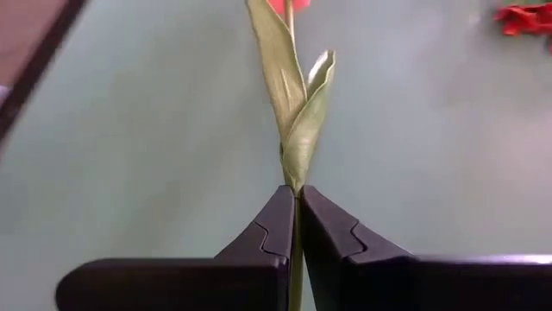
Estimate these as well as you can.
The 3D distance between the leaves at <294, 111> and point <166, 140> comes to 80 mm.
The distance of point <428, 233> from point <172, 234> is about 134 mm.
In the real scene, point <97, 181> and point <266, 168> are separated by 91 mm, point to point.
